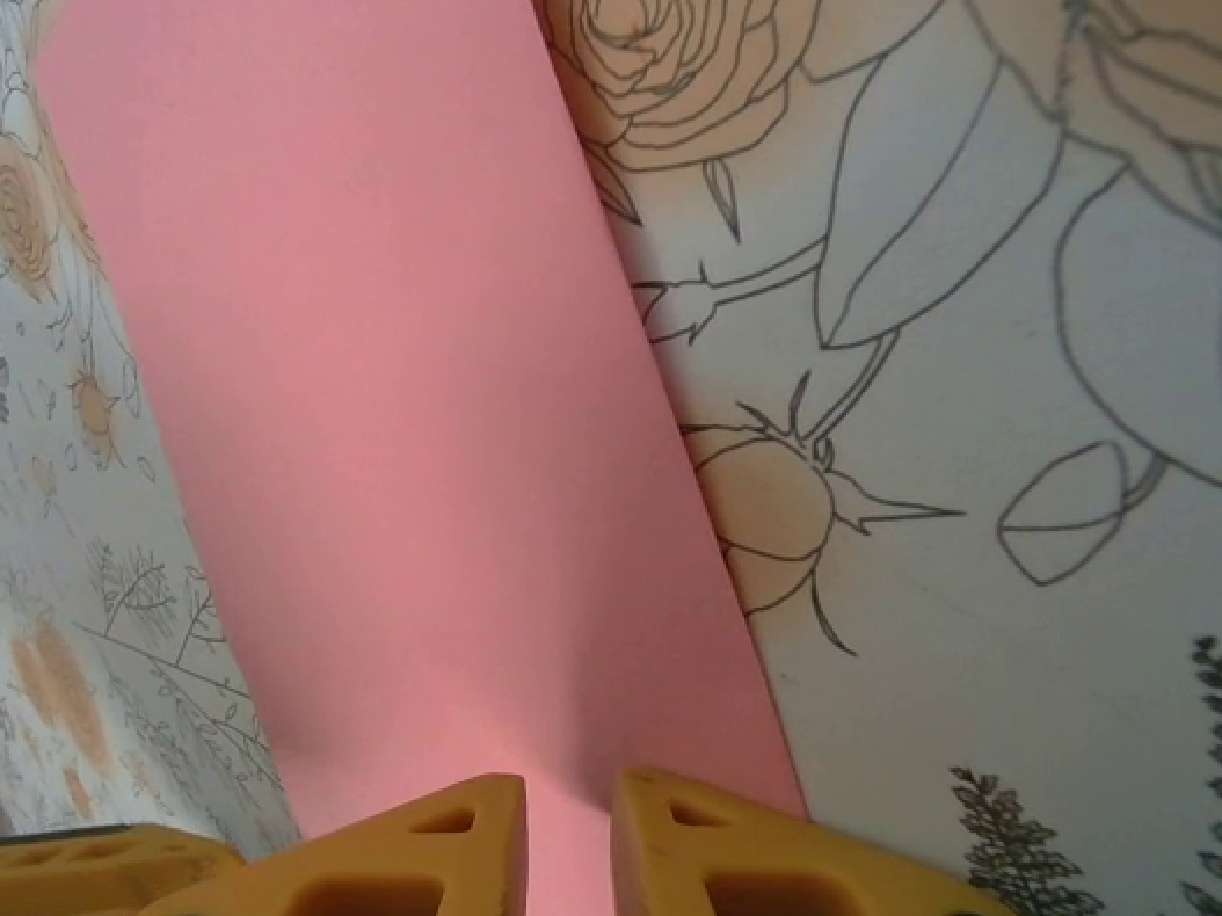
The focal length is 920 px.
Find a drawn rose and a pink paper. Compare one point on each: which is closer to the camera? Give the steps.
Drawn rose: pixel (15, 193), depth ≈ 16.2 cm
Pink paper: pixel (441, 497), depth ≈ 9.8 cm
Compare the depths: 9.8 < 16.2
Answer: pink paper
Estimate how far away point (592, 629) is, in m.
0.088
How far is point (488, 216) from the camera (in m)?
0.081
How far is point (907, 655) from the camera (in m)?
0.066
